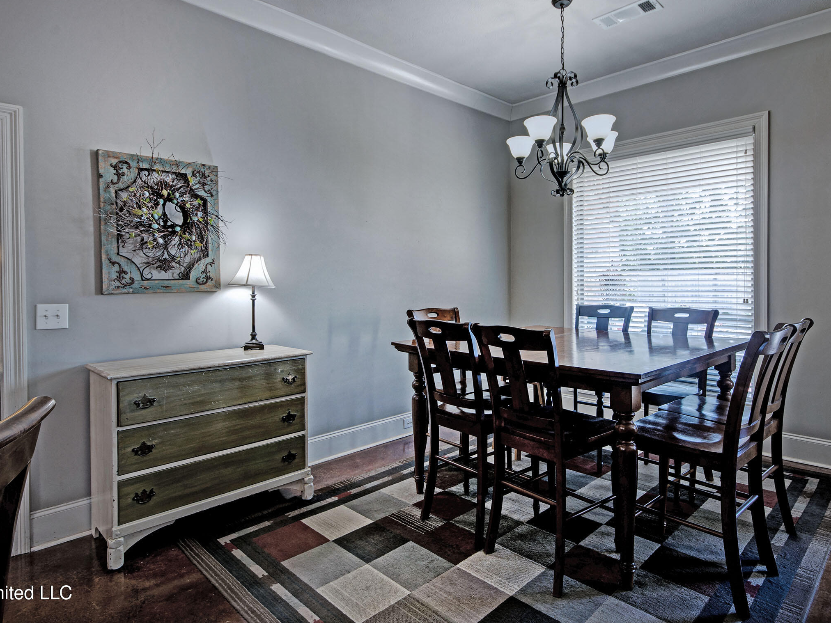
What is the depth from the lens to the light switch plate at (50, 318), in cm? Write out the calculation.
Edge pixels: (36, 316), (68, 316)
Real size across the view ≈ 16.6 cm
Size in pixels = 68 - 36 = 32 px
Focal length ≈ 450 px
Depth = focal length * real size / size in pixels = 450 * 16.6 / 32 = 233.4 cm
